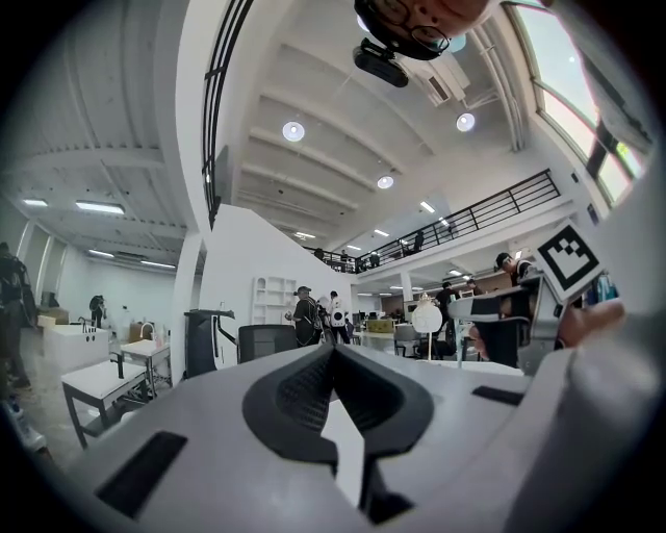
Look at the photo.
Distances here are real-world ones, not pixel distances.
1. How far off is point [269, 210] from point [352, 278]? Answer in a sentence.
The 3D distance between point [352, 278] and point [269, 210] comes to 5.97 meters.
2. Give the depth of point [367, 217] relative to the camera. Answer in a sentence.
In camera coordinates, point [367, 217] has a depth of 8.36 meters.
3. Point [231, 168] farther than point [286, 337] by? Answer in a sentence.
From the viewpoint, point [231, 168] is farther than point [286, 337] by approximately 2.70 meters.
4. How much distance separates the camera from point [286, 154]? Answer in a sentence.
In this image, the depth of point [286, 154] is roughly 5.32 meters.
